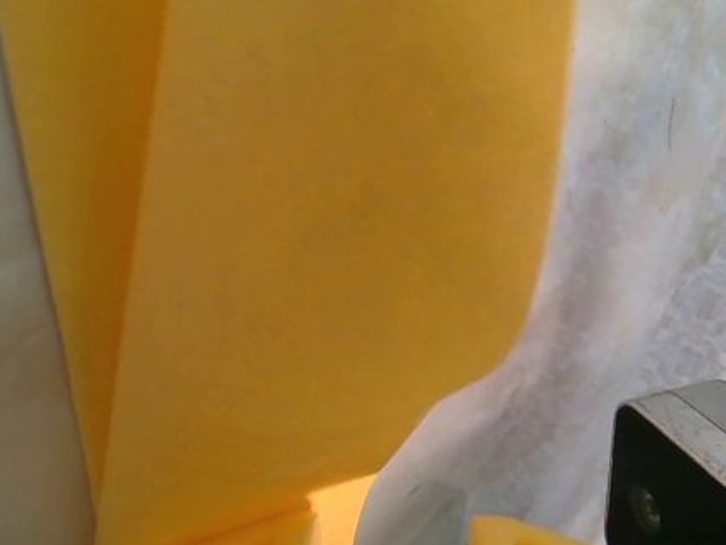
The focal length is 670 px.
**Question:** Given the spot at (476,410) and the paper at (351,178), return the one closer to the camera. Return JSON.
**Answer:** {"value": "paper at (351,178)"}

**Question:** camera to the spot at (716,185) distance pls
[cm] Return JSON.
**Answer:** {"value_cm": 21.2}

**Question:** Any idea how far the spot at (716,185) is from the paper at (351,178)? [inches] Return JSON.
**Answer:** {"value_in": 6.9}

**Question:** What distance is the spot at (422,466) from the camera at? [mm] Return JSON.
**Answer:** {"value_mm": 127}

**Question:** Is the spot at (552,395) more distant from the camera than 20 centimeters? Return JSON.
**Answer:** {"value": false}

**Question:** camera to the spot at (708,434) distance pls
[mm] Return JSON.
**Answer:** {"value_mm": 104}

